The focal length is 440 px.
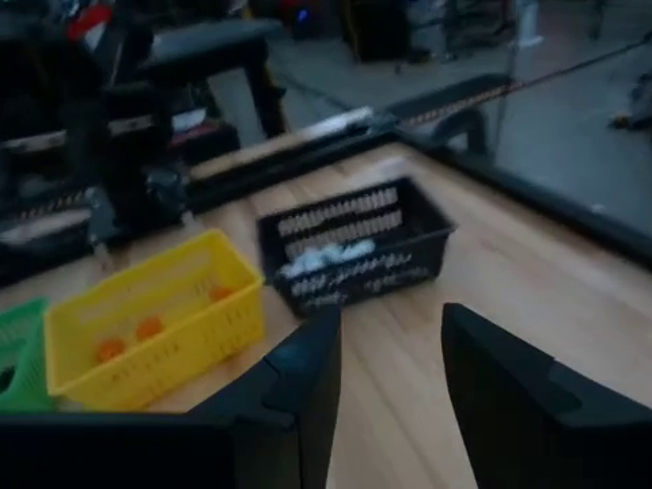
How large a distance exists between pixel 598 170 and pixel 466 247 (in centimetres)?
184.5

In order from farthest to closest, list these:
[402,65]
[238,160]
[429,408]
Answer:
1. [402,65]
2. [238,160]
3. [429,408]

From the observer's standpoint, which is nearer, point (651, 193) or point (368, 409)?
point (368, 409)

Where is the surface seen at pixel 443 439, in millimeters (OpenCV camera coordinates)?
(69, 114, 254)

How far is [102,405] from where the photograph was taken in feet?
1.001

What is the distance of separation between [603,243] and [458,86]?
3.097 m

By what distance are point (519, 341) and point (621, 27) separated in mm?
4319

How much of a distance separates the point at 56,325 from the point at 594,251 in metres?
0.441

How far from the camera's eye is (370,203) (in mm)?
428

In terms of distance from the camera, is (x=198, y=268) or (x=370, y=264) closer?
(x=370, y=264)

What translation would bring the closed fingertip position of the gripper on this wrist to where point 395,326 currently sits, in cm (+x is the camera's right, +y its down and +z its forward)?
(3.9, 4.4, 22.9)

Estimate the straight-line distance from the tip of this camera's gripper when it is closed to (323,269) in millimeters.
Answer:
229

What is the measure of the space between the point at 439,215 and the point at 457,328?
11.10 inches

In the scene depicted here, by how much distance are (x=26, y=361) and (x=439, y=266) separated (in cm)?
31.6

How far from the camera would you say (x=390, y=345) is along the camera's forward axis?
323 millimetres

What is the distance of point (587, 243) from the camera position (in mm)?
368

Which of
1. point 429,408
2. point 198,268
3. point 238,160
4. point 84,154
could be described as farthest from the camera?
point 238,160

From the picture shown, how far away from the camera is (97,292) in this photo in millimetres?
376

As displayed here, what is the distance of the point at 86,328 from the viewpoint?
0.377 meters

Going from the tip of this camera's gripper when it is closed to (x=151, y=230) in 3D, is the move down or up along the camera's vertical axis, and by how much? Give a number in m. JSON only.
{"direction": "up", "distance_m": 0.037}

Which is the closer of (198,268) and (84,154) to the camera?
(84,154)

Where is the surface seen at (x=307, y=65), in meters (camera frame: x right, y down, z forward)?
(-0.167, -1.667, 4.123)

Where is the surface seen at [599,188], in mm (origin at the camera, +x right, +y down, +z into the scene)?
(1132, -233, 1761)

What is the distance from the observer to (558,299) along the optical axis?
1.060ft

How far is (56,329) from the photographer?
1.143 ft

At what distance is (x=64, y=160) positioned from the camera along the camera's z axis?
35.5 centimetres

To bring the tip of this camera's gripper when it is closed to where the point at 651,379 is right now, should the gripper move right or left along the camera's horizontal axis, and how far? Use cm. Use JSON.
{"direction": "right", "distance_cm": 18.1}
